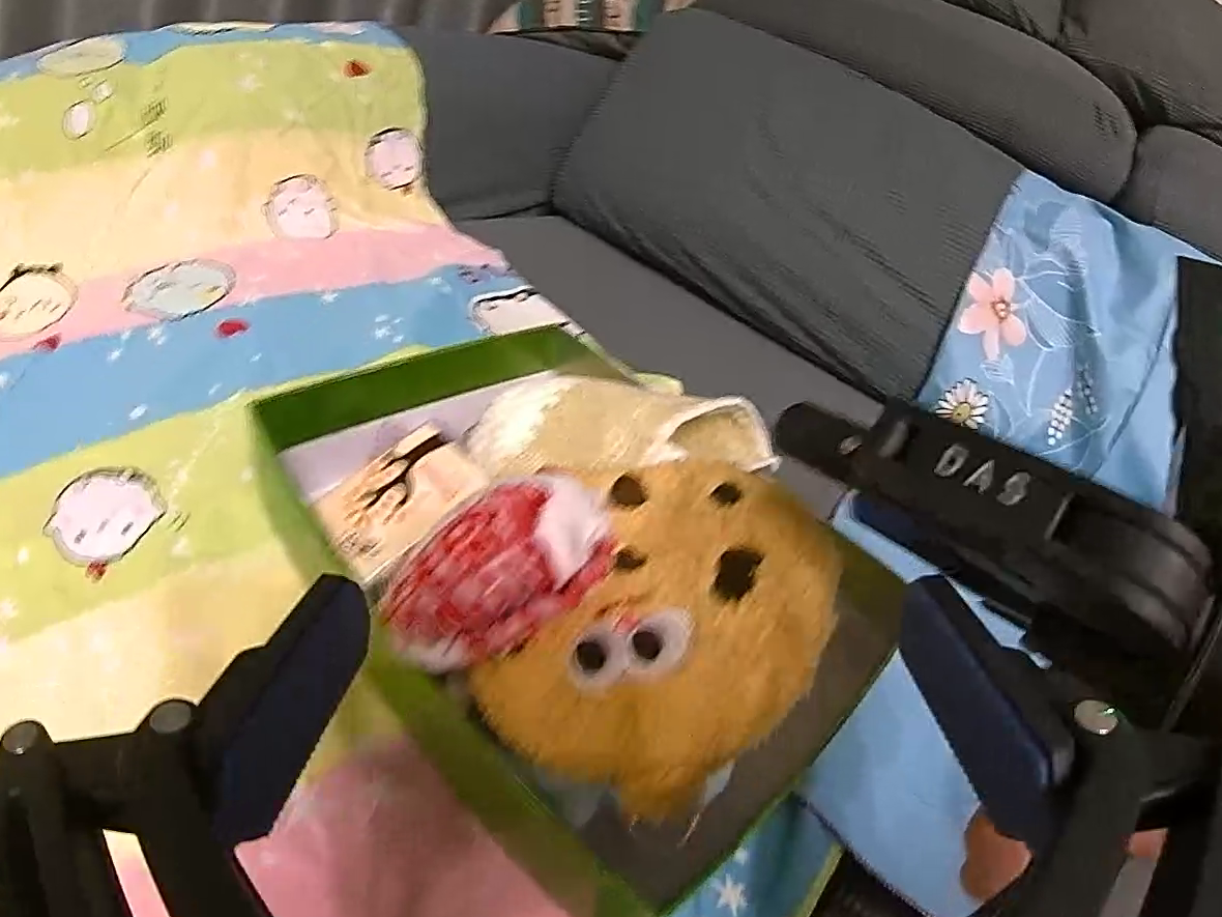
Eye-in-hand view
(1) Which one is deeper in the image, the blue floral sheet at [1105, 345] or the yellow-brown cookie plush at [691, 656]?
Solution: The blue floral sheet
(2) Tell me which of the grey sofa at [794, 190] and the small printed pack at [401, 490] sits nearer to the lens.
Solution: The small printed pack
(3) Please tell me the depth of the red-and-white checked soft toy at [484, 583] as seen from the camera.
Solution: Around 16.2 centimeters
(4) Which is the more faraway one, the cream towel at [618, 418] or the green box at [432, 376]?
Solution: The green box
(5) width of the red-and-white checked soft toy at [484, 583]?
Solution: Around 3.9 centimeters
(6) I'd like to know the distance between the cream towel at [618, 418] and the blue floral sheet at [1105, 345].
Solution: Around 55.8 centimeters
